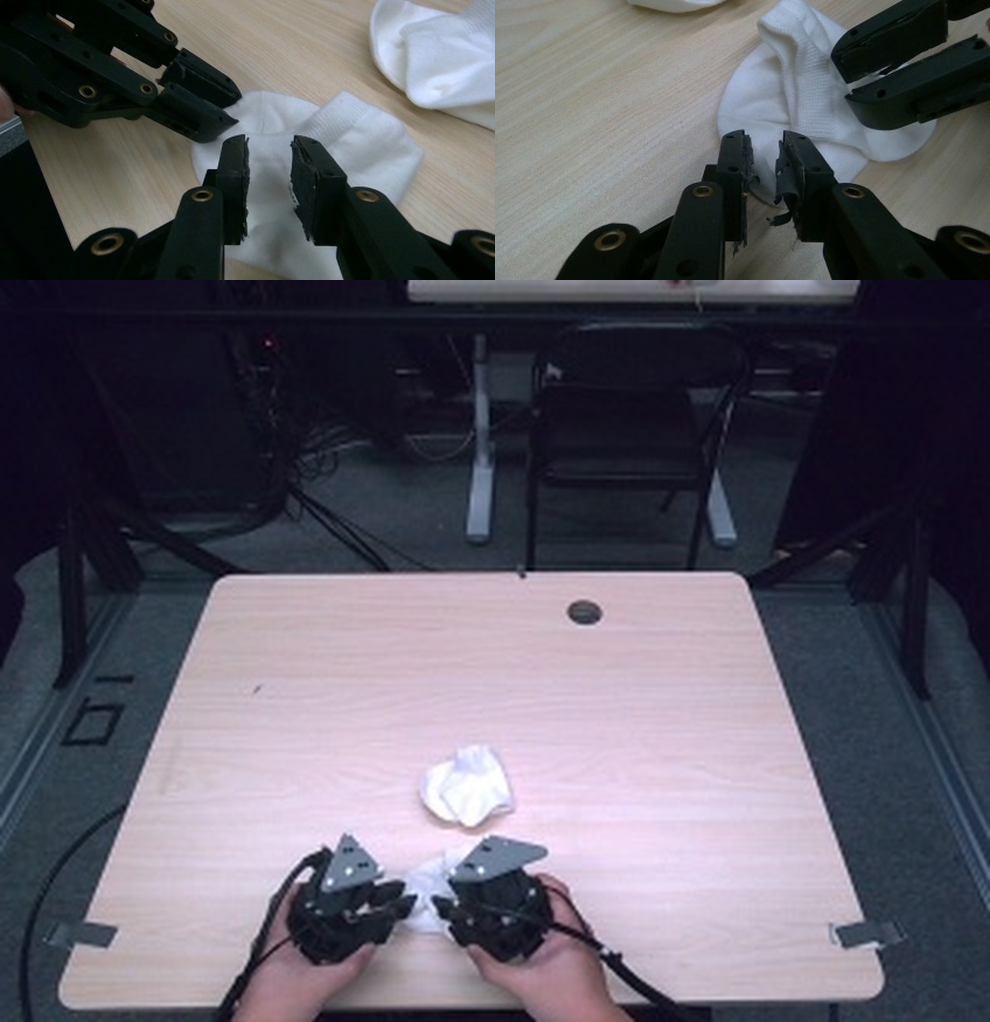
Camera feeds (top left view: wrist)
> Let me know the depth of the flat sock at [363, 140]. Answer in millimetres. Use a full sentence.
The distance from the camera to the flat sock at [363, 140] comes out to 114 millimeters.
> Could you estimate how far the bunched sock at [438, 53] is from the camera (millimetres)? Use a full sentence.
The camera is separated from the bunched sock at [438, 53] by 139 millimeters.
> Give me the range from the camera to the spot at pixel [288, 47]. Answer in millimetres. Use a full sentence.
The distance from the camera to the spot at pixel [288, 47] comes out to 179 millimeters.
> Estimate the camera's range to the spot at pixel [110, 165]. Answer in millimetres. Use a full sentence.
The z-distance from the camera to the spot at pixel [110, 165] is 145 millimeters.
